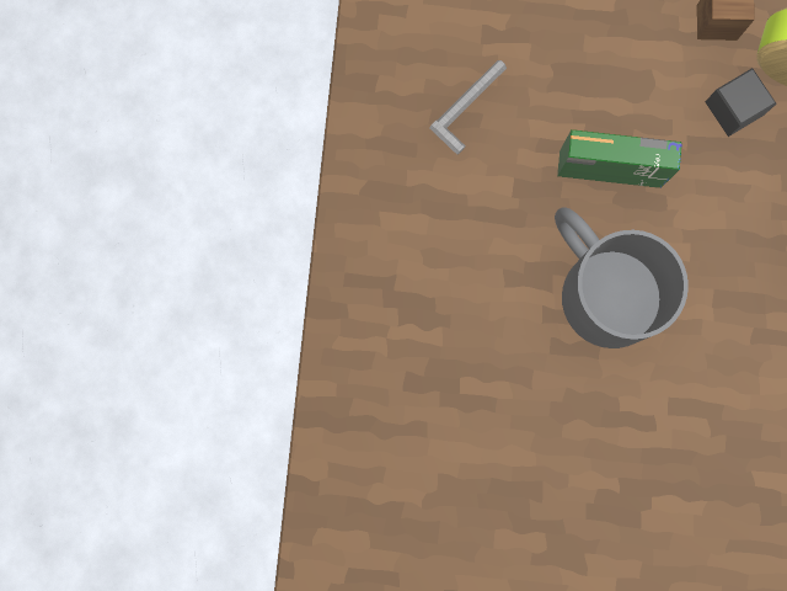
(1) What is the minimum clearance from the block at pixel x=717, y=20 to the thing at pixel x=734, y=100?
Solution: 1.3 inches
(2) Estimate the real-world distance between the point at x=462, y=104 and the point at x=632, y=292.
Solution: 7.6 inches
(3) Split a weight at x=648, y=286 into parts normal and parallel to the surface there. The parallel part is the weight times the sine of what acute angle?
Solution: 1 deg
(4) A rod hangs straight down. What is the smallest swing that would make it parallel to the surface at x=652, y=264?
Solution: 1 deg
